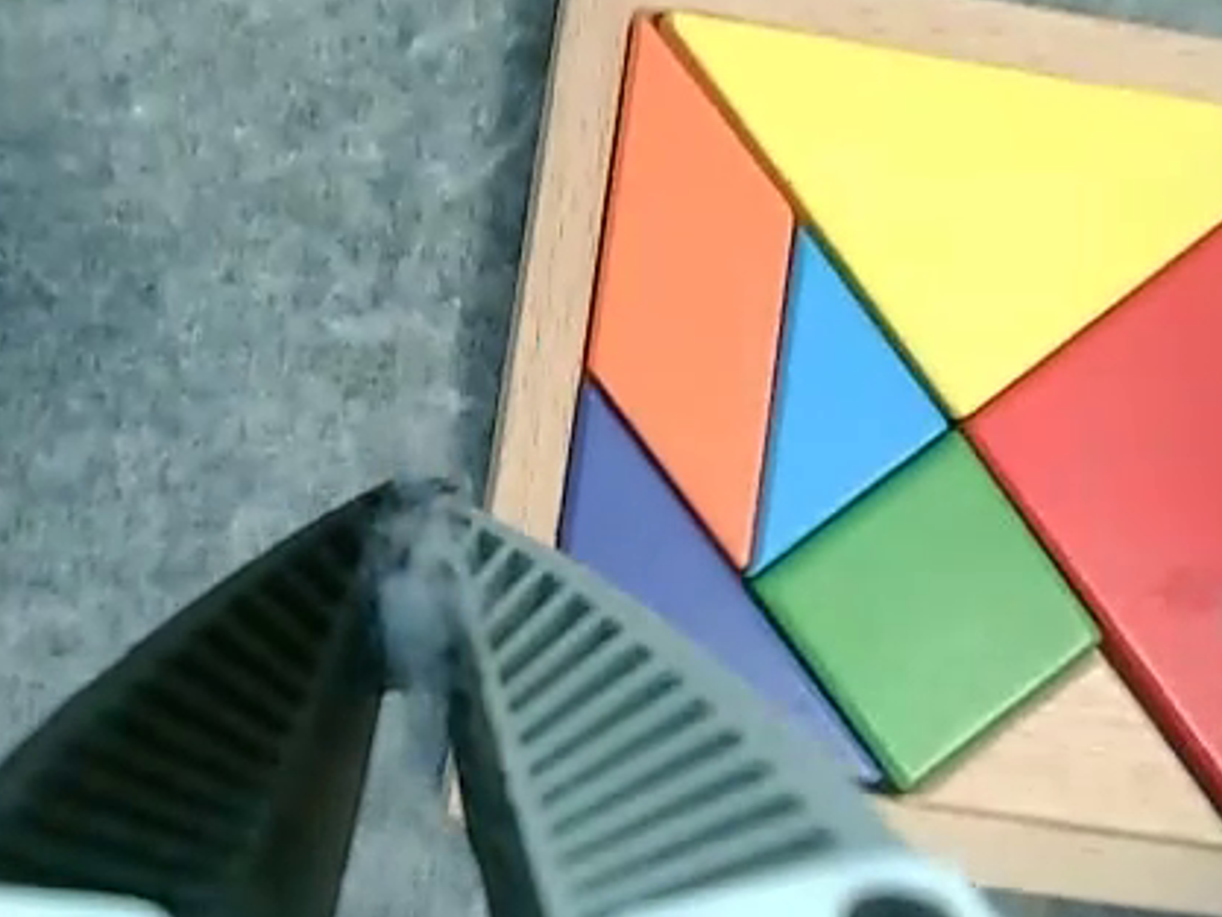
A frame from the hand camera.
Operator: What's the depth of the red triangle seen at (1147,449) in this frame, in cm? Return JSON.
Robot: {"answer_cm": 18.4}
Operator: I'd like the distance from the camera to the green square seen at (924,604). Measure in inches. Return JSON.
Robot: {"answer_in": 7.1}
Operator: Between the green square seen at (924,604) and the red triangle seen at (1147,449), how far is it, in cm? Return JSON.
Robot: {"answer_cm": 3.8}
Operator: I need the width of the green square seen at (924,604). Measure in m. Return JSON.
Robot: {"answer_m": 0.035}
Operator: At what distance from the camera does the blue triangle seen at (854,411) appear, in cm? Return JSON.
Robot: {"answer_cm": 18.1}
